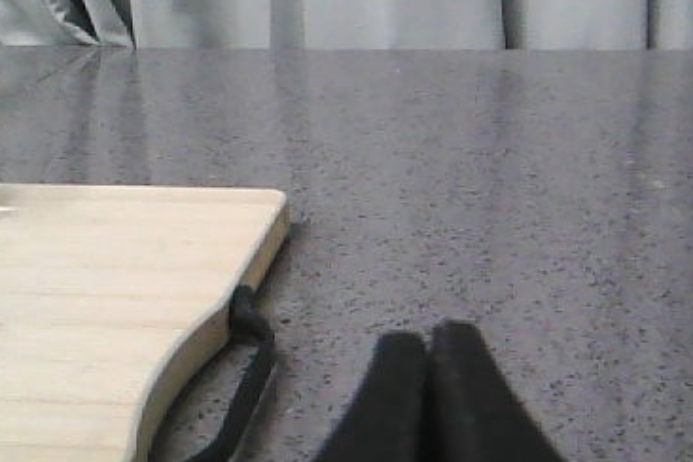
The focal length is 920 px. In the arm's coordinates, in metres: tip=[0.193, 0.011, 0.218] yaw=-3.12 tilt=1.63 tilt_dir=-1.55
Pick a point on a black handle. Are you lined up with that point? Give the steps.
Black handle: pixel (226, 444)
Going straight down, the gripper lands: below the picture
Gap right in the picture ≈ -0.062 m
Gap up in the picture ≈ 0.119 m
Picture right, in the arm's axes = (cos(yaw), sin(yaw)) = (cos(-3.12), sin(-3.12)) = (-1.000, -0.022)
Picture up, in the arm's axes = (-sin(yaw), cos(yaw)) = (0.022, -1.000)
Move = gap right × picture right + gap up × picture up = -0.062 × (-1.000, -0.022) + 0.119 × (0.022, -1.000) = (0.065, -0.118) m
Target = tip + move = (0.193, 0.011) + (0.065, -0.118) = (0.258, -0.107) m
Distance to move = √(0.065² + (-0.118)²) = 0.135 m
Lined up (within 0.02 m)? 0.135 ≥ 0.02, so no
